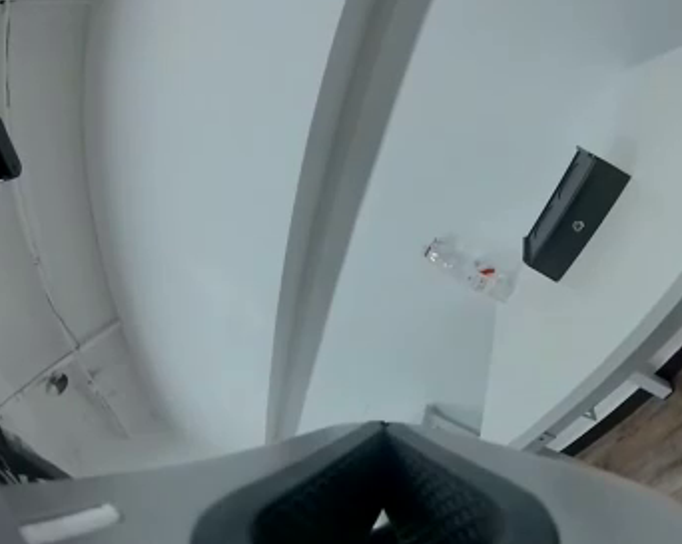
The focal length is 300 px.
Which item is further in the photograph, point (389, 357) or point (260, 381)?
point (260, 381)

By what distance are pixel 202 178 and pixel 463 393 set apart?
4.315 feet

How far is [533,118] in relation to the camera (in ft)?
2.054

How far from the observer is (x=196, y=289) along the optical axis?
1.433 metres

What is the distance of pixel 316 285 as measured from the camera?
47.78 inches

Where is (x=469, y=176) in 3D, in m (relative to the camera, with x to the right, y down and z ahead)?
(0.352, -0.270, 0.768)

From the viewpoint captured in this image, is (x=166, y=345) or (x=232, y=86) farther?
(x=166, y=345)

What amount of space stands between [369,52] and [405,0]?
7.03 inches

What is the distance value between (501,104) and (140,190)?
1.600 m

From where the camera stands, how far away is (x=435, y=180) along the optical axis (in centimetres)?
82.3

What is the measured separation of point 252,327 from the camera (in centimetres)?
131.1

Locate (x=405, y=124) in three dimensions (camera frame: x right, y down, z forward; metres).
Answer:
(0.177, -0.425, 0.800)

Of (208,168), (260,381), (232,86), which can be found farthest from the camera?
(260,381)

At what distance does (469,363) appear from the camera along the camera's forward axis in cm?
100.1

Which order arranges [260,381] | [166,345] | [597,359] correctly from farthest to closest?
[166,345] → [260,381] → [597,359]

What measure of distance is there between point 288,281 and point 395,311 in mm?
418

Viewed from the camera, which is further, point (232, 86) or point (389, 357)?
point (389, 357)

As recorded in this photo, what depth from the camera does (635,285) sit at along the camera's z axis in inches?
10.30

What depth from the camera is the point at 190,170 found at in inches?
44.57

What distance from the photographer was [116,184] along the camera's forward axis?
1.515 meters

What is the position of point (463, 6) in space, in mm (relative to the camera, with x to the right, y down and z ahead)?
(292, -695, 594)

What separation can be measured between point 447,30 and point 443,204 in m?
0.484

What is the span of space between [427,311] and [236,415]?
4.934 ft
